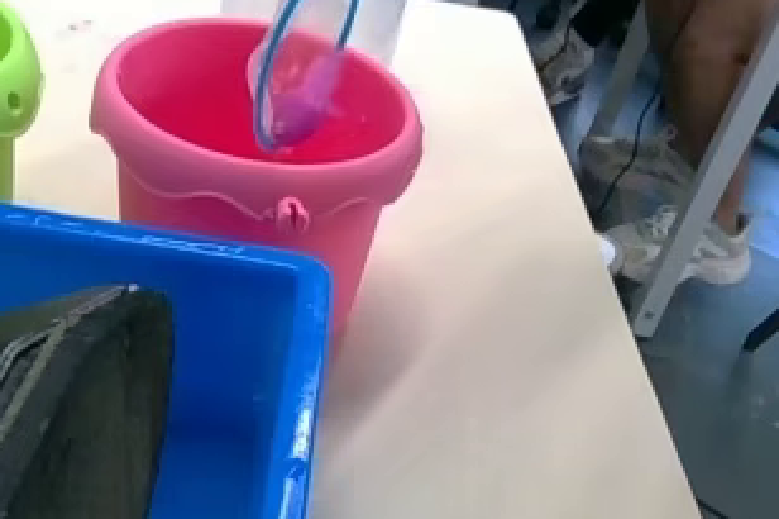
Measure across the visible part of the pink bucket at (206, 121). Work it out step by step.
Actual size ≈ 9.8 cm
Endpoints: (102, 69), (380, 208)
Size in pixels = √((380 − 102)² + (208 − 69)²) = 311 px
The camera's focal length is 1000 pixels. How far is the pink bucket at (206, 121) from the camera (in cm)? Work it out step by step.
Distance from the camera = focal length × actual size ÷ size in pixels = 1000 × 9.8 ÷ 311 = 31.5 cm
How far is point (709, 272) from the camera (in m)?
1.563
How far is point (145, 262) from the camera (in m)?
0.277
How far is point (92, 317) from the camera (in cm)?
7.9
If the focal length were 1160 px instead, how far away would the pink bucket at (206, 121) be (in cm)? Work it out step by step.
Distance from the camera = focal length × actual size ÷ size in pixels = 1160 × 9.8 ÷ 311 = 36.6 cm
